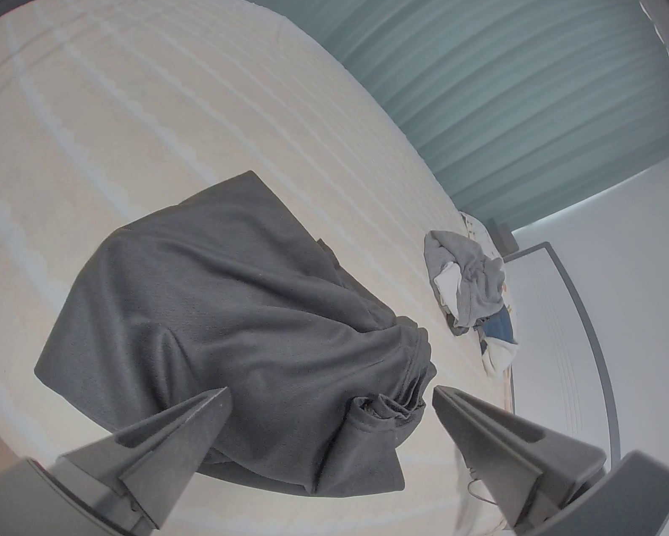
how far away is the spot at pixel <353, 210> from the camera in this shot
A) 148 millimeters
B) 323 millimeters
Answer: B
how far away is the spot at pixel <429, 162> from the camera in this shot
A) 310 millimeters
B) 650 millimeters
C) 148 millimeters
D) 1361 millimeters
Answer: D
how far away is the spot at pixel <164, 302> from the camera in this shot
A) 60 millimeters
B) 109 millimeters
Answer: B
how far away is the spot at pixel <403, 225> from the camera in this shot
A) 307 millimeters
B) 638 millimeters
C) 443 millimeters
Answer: C
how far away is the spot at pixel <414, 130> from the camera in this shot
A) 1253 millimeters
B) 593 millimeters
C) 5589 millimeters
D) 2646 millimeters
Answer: A
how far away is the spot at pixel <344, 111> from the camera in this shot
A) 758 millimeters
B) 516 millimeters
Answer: B
